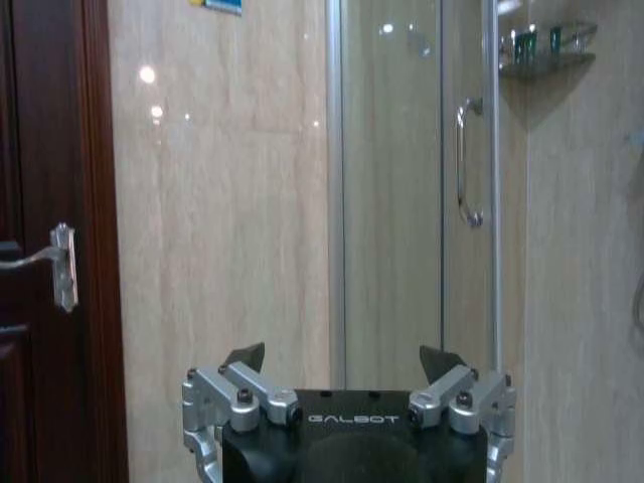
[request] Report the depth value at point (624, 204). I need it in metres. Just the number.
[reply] 1.036
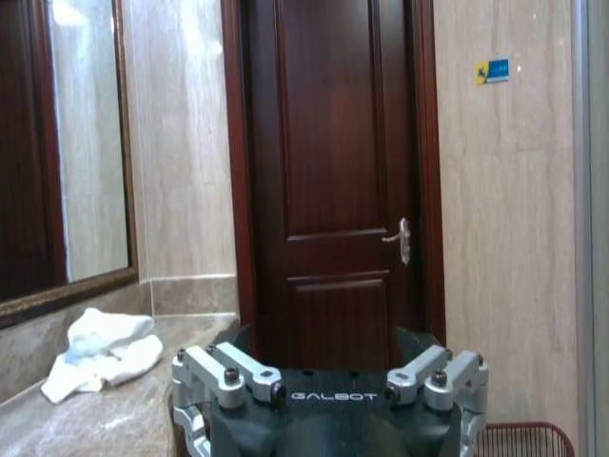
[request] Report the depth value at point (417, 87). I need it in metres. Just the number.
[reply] 1.266
